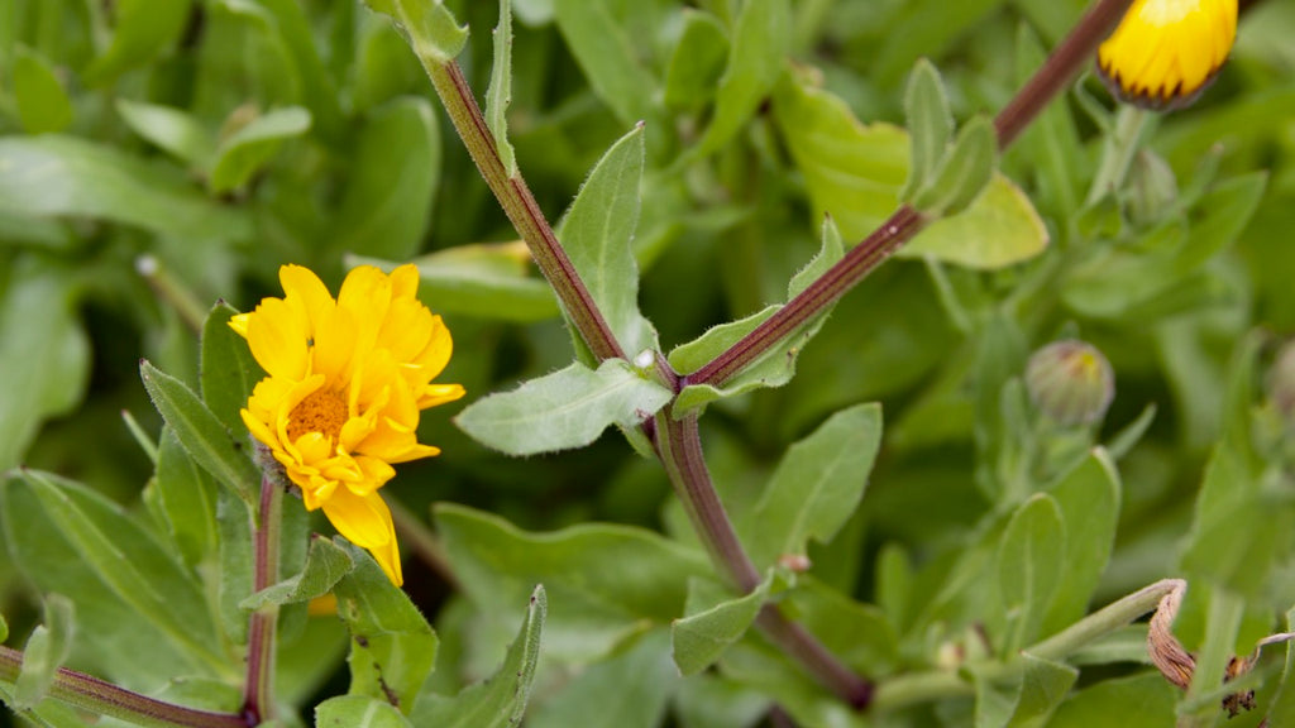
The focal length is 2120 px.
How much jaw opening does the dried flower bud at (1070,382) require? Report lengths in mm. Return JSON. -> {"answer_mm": 16}
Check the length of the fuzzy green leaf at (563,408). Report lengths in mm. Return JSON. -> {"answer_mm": 31}
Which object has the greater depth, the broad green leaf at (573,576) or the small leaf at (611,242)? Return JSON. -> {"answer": "broad green leaf"}
